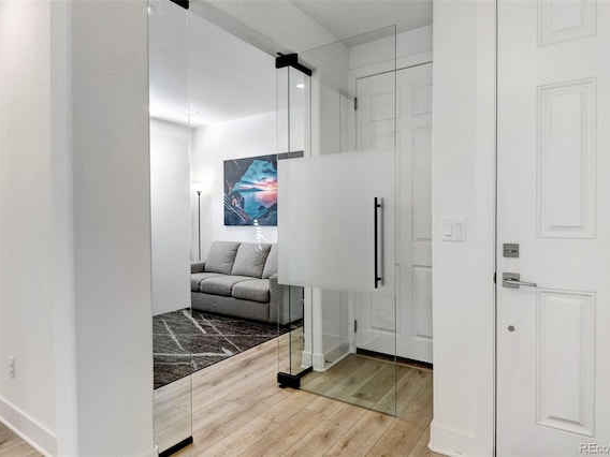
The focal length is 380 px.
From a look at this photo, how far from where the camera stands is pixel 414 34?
10.0 ft

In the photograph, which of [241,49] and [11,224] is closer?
[11,224]

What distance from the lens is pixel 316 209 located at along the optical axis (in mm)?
2547

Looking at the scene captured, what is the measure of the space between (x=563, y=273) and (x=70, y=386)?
212 cm

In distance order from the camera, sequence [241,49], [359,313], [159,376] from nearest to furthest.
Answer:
1. [159,376]
2. [359,313]
3. [241,49]

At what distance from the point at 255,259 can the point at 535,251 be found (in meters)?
3.86

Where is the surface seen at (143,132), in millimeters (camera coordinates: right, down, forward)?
(-760, -452, 1807)

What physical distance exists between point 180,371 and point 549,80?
2.30 meters

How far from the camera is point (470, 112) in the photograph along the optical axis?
1850 millimetres

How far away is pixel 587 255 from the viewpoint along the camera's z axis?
5.29 ft

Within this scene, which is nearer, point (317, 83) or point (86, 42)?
point (86, 42)

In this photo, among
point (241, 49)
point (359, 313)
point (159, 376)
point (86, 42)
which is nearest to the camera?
point (86, 42)

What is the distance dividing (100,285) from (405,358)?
241 centimetres

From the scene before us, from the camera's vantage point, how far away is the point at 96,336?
1.62m

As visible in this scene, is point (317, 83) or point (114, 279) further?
point (317, 83)

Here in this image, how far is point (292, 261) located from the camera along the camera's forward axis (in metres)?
2.67

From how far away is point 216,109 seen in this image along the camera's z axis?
17.3 feet

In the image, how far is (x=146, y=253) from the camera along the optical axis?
1.83 metres

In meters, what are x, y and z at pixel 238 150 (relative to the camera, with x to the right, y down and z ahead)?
(-0.99, -1.17, 5.77)

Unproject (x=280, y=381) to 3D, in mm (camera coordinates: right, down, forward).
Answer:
(-176, 1112, 2793)

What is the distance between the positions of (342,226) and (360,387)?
1.11 meters

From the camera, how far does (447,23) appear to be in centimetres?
190

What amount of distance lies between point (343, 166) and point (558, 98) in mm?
1170
